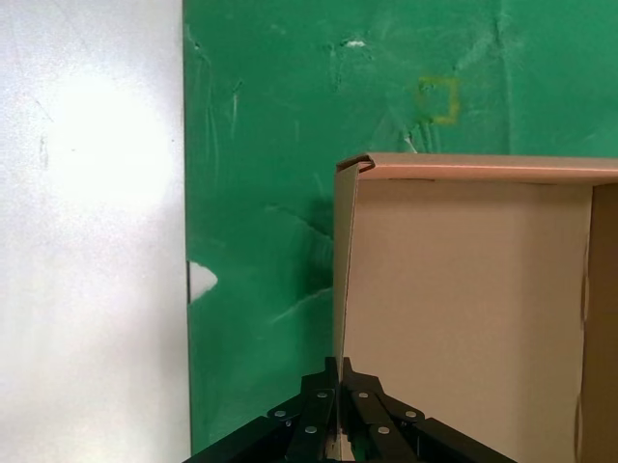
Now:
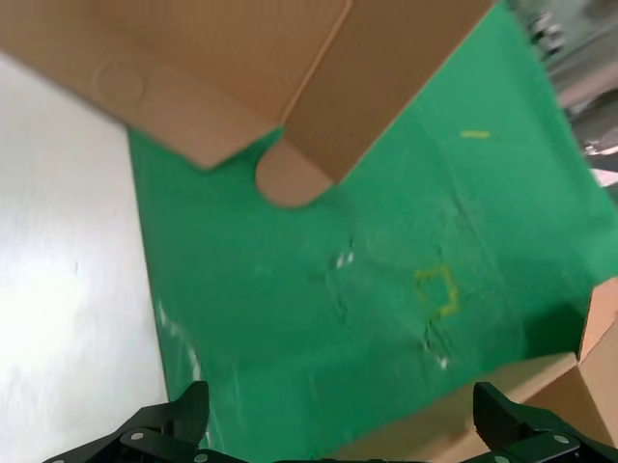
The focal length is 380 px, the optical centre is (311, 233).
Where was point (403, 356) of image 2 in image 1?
[382, 138]
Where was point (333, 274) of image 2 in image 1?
[339, 51]
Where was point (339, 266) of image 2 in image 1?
[347, 47]
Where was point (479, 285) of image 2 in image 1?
[485, 111]
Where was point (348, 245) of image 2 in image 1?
[362, 32]
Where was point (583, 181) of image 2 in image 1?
out of view
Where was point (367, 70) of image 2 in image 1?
out of view
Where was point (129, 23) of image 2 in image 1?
out of view
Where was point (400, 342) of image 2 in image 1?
[384, 127]
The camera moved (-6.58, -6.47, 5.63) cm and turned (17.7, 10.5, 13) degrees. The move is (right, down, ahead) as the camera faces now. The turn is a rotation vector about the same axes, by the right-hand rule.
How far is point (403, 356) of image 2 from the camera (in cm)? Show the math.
Same point in image 1: (382, 138)
Lens distortion: small
With the camera's turn undone = (382, 138) rotated by (-17.7, -10.5, -13) degrees = (301, 252)
Parallax in y = 252 - 356 = -104 px
Pixels from centre = 252 - 233 = 19 px
Depth = (focal length * move down - pixels from centre * move ahead) / parallax = (380 * (-6.47) - 19 * 5.63) / (-104) = (-2458.6 - 106.97) / (-104) = -2565.57 / (-104) = 24.7 cm
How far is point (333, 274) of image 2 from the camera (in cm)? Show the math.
Same point in image 1: (339, 51)
Lens distortion: small
With the camera's turn undone = (339, 51) rotated by (-17.7, -10.5, -13) degrees = (244, 185)
Parallax in x = 244 - 333 = -89 px
Pixels from centre = 244 - 311 = -67 px
Depth = (focal length * move right - pixels from centre * move ahead) / parallax = (380 * (-6.58) - (-67) * 5.63) / (-89) = (-2500.4 - (-377.21)) / (-89) = -2123.19 / (-89) = 23.9 cm
